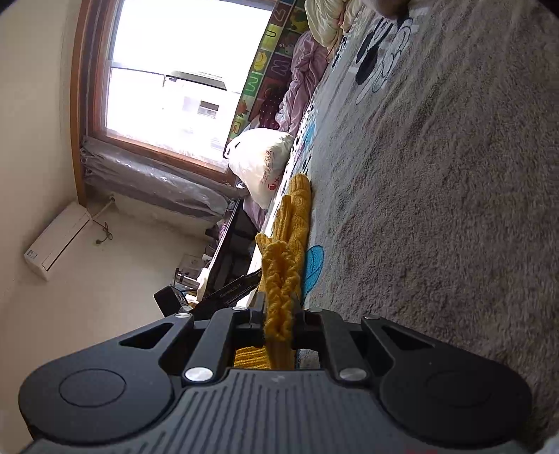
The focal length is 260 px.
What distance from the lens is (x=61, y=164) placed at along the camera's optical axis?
69.18 inches

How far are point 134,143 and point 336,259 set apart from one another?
230.6 centimetres

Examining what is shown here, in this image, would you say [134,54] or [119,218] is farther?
[119,218]

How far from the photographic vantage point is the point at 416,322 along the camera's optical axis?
3.41 inches

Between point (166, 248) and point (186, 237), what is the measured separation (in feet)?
0.804

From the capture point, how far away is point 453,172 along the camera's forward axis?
0.092m

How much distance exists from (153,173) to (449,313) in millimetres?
2222

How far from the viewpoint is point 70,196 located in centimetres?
203.4

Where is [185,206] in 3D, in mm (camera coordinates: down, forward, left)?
(-178, 2123, 793)

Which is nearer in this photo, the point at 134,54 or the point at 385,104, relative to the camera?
the point at 385,104

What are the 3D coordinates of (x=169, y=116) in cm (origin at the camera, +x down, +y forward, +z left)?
(-89.8, 184.6, 88.2)

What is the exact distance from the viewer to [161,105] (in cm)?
178.5

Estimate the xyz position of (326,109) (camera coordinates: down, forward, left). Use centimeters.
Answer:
(-26.2, 53.7, -10.4)

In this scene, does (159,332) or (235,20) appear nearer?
(159,332)

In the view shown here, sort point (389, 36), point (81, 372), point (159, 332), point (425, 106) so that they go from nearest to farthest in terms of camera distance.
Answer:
point (81, 372) → point (159, 332) → point (425, 106) → point (389, 36)

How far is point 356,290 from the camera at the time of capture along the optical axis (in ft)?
0.486

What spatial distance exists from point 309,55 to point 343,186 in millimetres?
1129

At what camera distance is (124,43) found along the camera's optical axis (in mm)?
1432

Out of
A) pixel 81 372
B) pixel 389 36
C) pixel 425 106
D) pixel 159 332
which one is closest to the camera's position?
pixel 81 372

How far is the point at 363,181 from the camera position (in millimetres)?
197

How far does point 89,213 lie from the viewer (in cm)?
208.7

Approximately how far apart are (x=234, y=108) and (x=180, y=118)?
18.34 inches

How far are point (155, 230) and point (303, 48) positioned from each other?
2.099 meters
